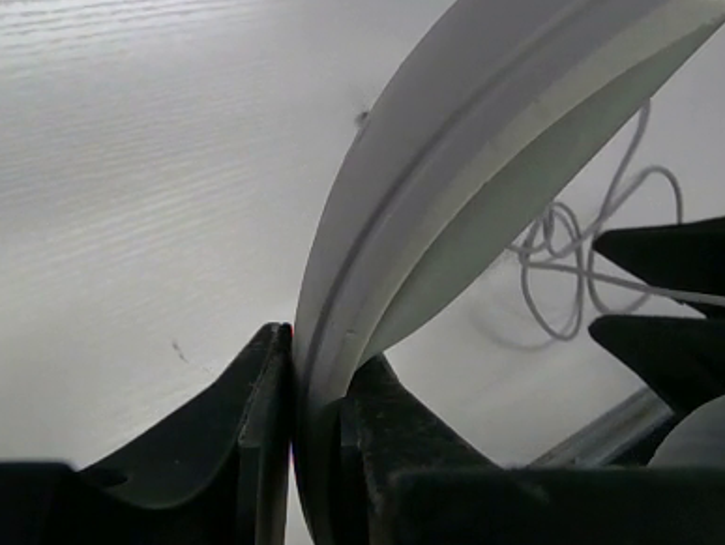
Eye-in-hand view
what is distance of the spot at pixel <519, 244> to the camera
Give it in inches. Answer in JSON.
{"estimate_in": 21.0}

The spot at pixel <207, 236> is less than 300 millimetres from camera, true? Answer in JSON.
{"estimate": false}

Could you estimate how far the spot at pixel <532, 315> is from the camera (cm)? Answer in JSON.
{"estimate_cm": 55.0}

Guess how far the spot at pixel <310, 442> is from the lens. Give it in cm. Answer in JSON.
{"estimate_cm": 11.1}

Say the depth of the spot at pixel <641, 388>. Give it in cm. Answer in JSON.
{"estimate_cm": 63.1}

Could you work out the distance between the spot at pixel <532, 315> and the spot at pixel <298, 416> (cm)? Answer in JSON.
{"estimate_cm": 45.9}

